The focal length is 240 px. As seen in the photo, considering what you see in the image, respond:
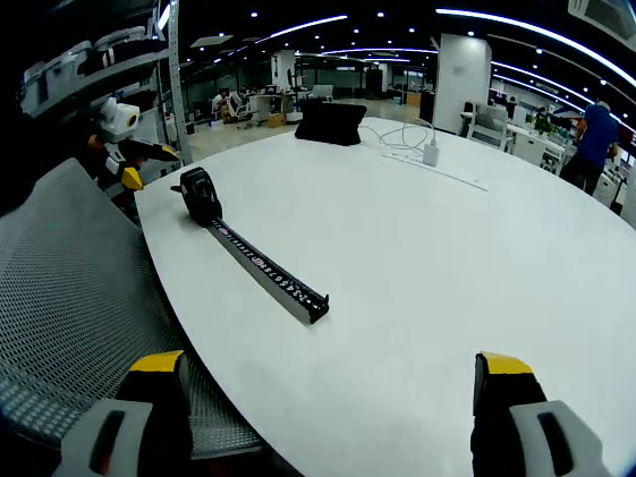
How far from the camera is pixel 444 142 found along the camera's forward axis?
0.775m

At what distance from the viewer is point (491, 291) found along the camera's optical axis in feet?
0.753

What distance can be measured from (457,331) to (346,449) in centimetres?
15.2

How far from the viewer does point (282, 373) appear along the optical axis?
180mm

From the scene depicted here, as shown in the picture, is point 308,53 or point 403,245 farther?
point 308,53

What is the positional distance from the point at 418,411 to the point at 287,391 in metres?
0.108

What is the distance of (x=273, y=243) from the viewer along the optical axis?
12.65 inches

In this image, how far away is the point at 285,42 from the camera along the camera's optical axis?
4.860 metres

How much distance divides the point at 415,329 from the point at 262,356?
0.145m

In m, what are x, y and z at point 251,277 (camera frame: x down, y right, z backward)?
(0.045, -0.078, -0.272)

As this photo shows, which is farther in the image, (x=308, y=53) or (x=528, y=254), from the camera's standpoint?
(x=308, y=53)

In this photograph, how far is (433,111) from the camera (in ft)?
15.527

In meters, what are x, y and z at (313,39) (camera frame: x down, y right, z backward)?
(-5.446, -0.169, -4.912)

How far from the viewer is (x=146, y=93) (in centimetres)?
91.8

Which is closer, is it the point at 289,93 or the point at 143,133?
the point at 143,133

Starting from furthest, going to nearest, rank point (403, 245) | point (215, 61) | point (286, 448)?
point (215, 61) > point (403, 245) > point (286, 448)

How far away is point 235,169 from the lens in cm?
56.6

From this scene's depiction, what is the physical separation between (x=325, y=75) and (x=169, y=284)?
6788mm

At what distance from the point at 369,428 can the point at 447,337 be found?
0.375ft

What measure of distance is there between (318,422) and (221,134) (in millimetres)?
5419

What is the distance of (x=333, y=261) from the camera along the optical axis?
0.944 feet

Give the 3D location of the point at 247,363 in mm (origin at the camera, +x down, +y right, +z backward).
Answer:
(109, -63, -186)

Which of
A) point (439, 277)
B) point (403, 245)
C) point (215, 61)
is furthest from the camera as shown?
point (215, 61)
